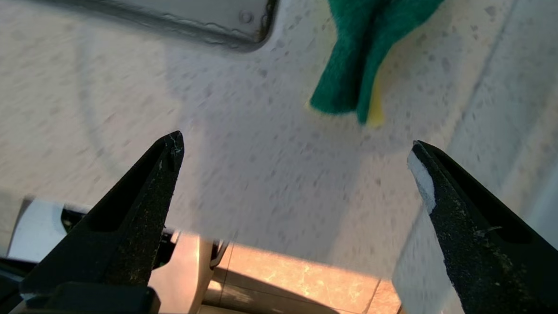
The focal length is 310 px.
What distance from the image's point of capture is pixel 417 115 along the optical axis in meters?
0.16

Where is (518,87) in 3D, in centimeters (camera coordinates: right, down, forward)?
(10.1, -2.9, 13.0)

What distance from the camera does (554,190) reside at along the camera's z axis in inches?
4.78

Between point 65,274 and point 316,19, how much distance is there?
0.13 meters

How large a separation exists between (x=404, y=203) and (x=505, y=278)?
3.94 inches

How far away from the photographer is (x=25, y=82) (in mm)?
146

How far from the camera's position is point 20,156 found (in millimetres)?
158

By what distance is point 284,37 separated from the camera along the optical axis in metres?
0.14

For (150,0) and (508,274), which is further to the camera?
(150,0)

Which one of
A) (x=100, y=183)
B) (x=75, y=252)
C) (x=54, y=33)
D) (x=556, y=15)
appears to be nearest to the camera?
(x=75, y=252)

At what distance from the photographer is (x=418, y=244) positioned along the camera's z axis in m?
0.17

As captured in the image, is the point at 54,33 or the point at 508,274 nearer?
the point at 508,274

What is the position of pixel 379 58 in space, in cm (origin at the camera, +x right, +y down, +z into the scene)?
(4.2, -4.2, 13.1)

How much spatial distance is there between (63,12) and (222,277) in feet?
3.81

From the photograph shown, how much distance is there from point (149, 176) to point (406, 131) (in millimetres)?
124

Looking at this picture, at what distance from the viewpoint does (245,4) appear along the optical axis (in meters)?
0.14

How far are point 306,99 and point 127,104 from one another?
0.09 meters

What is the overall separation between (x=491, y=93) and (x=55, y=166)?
0.22 metres

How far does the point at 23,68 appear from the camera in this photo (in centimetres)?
14.4

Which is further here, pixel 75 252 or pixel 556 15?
pixel 556 15

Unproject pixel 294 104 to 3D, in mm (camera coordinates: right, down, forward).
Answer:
(8, -26, 153)

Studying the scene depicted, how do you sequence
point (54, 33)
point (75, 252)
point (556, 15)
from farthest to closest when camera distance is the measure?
1. point (54, 33)
2. point (556, 15)
3. point (75, 252)

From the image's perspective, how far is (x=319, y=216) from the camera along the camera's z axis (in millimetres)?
172
